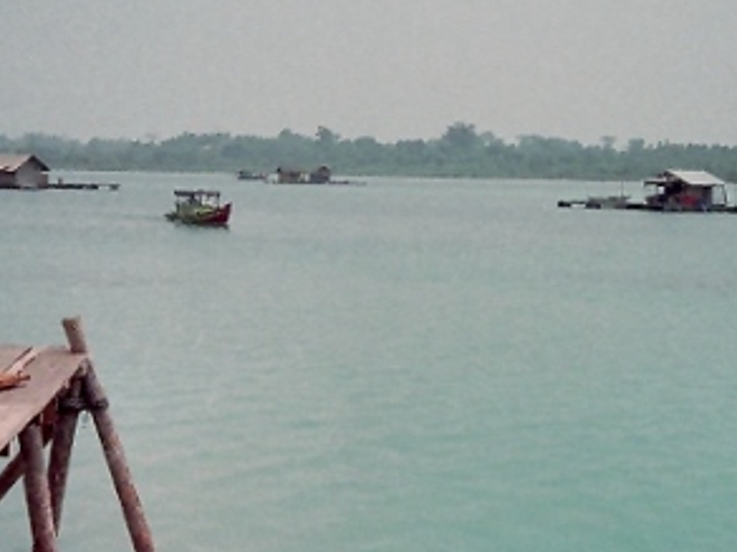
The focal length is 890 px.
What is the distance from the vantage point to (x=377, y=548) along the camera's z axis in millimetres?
11555

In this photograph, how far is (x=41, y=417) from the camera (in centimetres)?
751

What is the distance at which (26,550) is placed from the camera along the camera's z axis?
37.9 feet

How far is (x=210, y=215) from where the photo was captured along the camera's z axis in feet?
211

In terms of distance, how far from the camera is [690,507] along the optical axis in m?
12.9

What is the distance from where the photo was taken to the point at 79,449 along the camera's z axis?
15.5 m

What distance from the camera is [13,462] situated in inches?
308
